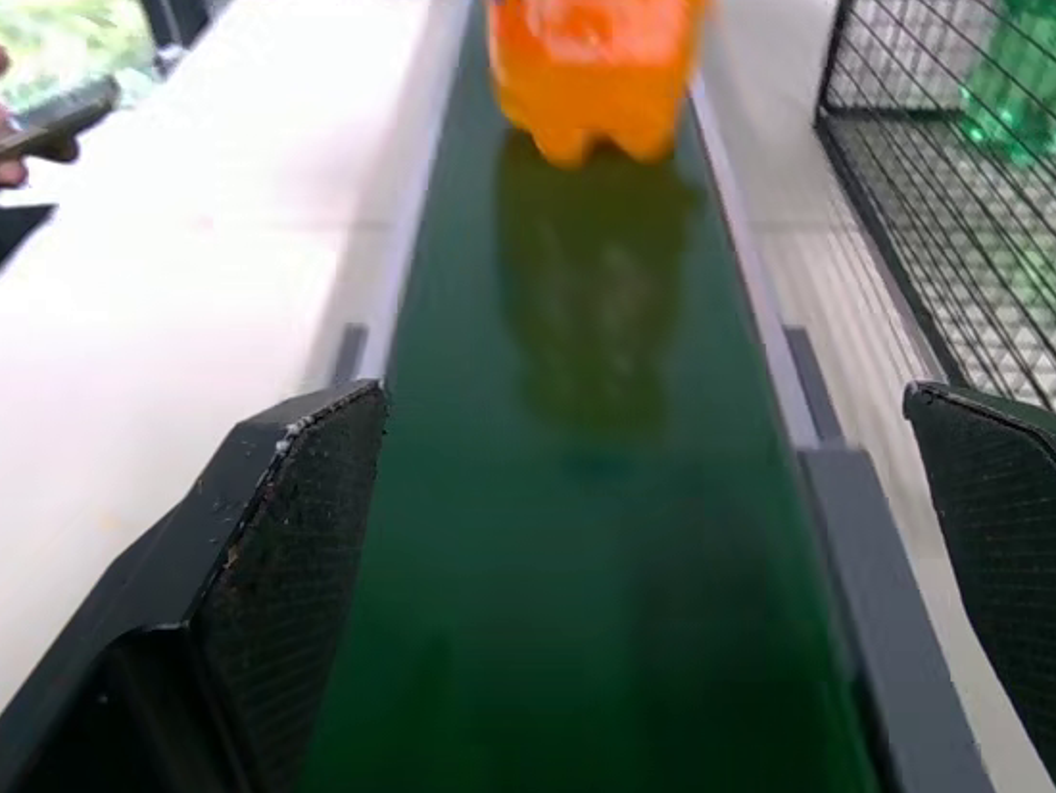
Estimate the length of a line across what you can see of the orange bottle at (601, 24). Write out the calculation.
Real size ≈ 5.6 cm
Opposite edges: (488, 24), (697, 24)
Apparent size = 697 - 488 = 209 px
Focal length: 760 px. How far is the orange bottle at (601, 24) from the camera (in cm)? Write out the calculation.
Depth = focal length * real size / apparent size = 760 * 5.6 / 209 = 20.4 cm
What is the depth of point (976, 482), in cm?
8.5
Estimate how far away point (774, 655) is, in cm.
12.0
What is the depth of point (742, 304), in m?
0.183
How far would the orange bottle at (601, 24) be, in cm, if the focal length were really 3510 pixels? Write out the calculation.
Depth = focal length * real size / apparent size = 3510 * 5.6 / 209 = 94.0 cm
